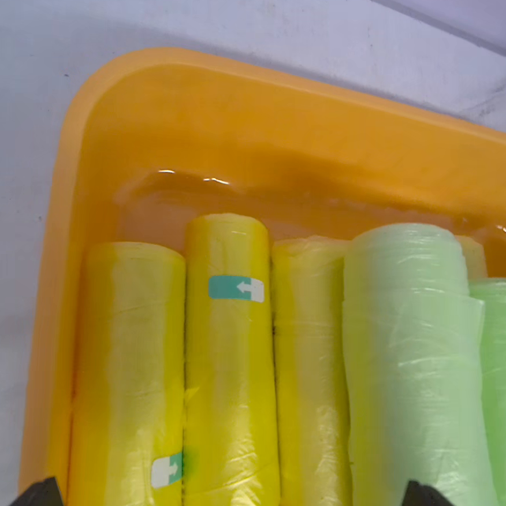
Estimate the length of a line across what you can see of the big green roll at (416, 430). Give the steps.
Actual size ≈ 4.9 cm
Edge pixels: (349, 435), (483, 426)
Apparent size = √((483 - 349)² + (435 - 426)²) = 134 px
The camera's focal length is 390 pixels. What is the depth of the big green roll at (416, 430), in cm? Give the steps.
Distance = focal length · actual size / apparent size = 390 · 4.9 / 134 = 14.3 cm
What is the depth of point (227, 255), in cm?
17.8
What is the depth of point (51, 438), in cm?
12.6
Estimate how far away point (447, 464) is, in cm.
13.5
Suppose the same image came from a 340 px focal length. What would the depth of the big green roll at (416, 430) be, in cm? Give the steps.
Distance = focal length · actual size / apparent size = 340 · 4.9 / 134 = 12.4 cm
